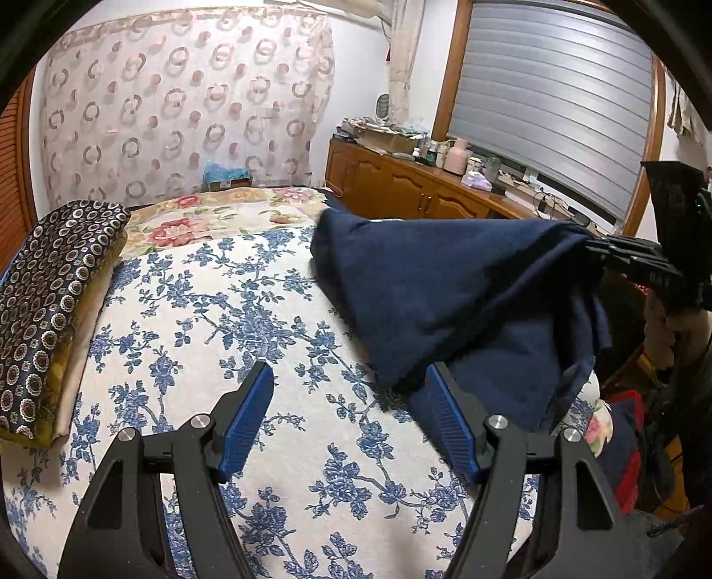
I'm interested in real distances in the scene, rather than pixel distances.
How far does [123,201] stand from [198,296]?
1889 mm

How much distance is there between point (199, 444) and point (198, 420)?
11 mm

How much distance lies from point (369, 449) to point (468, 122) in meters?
1.989

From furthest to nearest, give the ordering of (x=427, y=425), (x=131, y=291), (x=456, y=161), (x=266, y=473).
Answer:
(x=456, y=161) > (x=131, y=291) > (x=427, y=425) > (x=266, y=473)

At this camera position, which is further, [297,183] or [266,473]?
[297,183]

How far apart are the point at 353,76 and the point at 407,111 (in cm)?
55.1

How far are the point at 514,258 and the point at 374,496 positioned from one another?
19.4 centimetres

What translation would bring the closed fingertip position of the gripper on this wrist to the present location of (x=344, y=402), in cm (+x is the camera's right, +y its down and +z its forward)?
(-0.4, 4.3, 6.8)

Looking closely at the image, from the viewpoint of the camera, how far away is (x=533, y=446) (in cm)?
6.2

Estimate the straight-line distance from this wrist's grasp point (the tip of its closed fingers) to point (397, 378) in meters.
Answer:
0.084

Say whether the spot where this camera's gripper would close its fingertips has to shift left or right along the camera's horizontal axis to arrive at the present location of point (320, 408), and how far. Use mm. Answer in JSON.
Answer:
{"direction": "left", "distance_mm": 22}

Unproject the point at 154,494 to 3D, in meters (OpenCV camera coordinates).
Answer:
(-0.060, 0.060, 0.051)

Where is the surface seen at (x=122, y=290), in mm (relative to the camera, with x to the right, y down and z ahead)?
(-260, -11, 234)

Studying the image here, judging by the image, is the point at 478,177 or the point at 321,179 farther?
the point at 321,179

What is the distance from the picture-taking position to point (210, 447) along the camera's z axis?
0.065 meters

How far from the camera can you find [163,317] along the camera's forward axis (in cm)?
22.1

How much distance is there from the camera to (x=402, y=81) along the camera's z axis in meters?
1.582

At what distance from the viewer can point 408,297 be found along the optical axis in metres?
0.216

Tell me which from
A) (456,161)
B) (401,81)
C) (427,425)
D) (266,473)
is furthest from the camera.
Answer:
(401,81)

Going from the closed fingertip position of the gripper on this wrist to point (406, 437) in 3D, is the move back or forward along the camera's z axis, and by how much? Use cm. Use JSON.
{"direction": "forward", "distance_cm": 5.2}

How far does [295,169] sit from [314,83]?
716 millimetres

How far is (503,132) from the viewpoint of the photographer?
1277 mm

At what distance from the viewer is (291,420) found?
178 millimetres

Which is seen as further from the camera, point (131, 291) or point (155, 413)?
point (131, 291)

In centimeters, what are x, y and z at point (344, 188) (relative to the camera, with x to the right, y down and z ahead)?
(-4.1, -86.0, 200.1)

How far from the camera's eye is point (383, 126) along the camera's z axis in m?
1.506

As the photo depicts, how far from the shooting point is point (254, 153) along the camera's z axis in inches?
67.36
